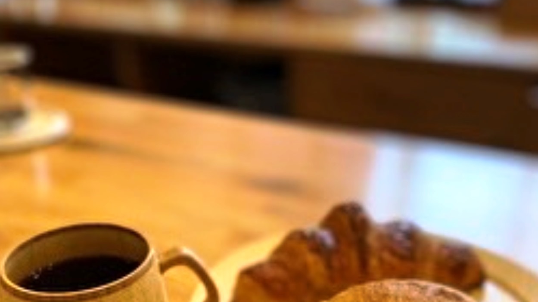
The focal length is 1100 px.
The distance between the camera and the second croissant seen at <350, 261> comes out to 63.5 cm.
